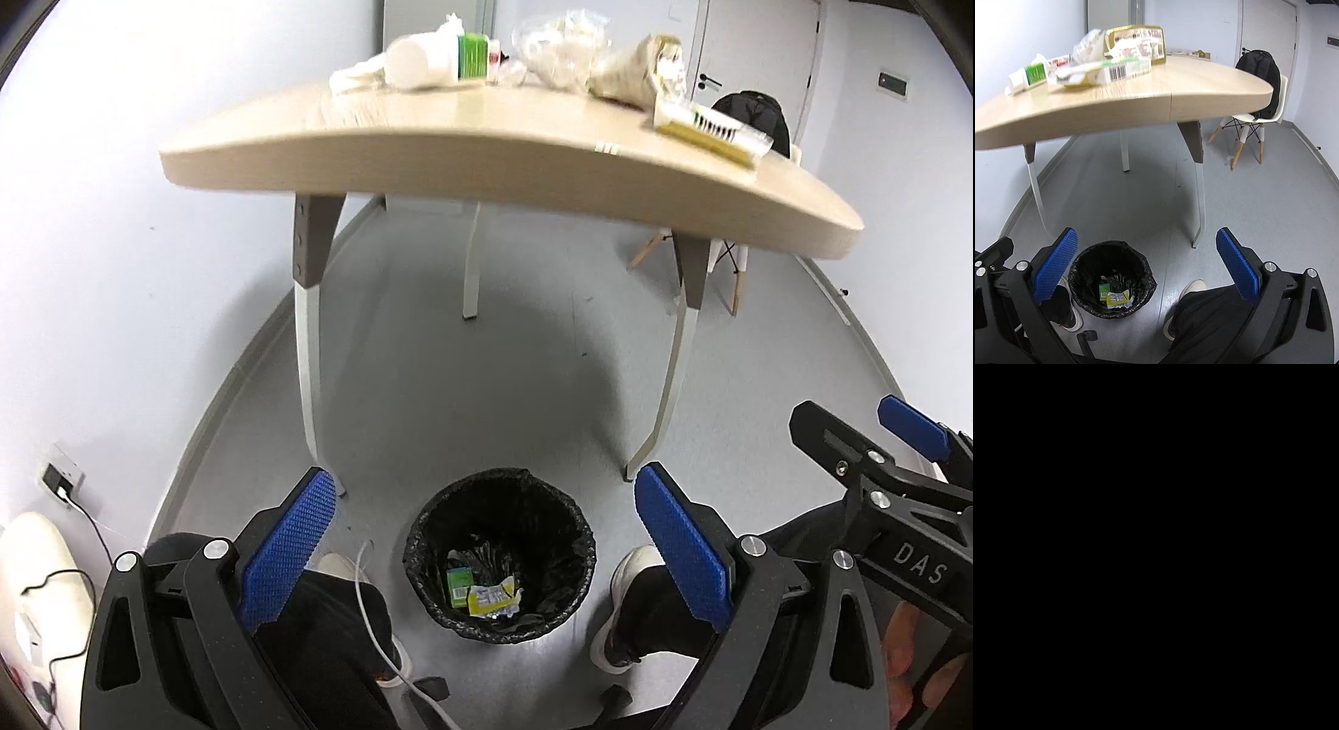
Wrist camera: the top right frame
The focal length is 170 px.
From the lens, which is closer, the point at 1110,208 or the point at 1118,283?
the point at 1118,283

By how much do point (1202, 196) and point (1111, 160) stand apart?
2.918 ft

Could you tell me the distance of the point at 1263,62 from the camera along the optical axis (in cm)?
69.3

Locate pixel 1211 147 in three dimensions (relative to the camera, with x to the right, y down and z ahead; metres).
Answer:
(0.470, -0.301, 1.425)

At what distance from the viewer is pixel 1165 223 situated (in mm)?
872

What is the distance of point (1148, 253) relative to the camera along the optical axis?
0.750m

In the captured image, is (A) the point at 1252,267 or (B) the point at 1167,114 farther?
(B) the point at 1167,114

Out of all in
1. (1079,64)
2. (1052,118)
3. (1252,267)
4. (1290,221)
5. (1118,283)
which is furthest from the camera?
(1290,221)

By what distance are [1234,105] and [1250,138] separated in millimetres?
1795

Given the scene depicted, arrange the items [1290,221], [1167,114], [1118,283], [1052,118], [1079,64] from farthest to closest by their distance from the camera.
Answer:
[1290,221] → [1118,283] → [1079,64] → [1167,114] → [1052,118]

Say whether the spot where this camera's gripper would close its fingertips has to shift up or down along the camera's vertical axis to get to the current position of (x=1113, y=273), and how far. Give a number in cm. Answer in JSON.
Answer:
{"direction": "down", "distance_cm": 35.0}

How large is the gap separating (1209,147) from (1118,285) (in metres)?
1.249

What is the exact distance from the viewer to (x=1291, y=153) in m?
1.492

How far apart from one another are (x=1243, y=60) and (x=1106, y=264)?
134.1 centimetres

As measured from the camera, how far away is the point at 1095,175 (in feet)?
3.652

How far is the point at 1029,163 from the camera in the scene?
42.5cm

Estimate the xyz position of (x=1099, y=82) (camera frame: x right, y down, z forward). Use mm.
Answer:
(-49, -86, 126)

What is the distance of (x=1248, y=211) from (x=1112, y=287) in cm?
85.2

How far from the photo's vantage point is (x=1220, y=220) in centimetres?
89.4

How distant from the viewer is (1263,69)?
0.720 m

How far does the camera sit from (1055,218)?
33.51 inches

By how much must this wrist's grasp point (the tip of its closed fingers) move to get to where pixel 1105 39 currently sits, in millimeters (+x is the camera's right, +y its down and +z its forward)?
(-65, -241, 45)

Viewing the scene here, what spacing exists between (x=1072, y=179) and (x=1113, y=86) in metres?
1.101

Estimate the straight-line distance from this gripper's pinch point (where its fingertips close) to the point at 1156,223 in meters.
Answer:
0.767

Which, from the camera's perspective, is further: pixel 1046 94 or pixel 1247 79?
pixel 1247 79

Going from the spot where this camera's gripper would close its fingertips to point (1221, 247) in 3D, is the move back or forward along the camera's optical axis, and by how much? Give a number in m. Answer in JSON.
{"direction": "back", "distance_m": 0.024}

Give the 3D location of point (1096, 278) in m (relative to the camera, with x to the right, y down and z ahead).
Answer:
(-0.238, 0.389, 0.584)
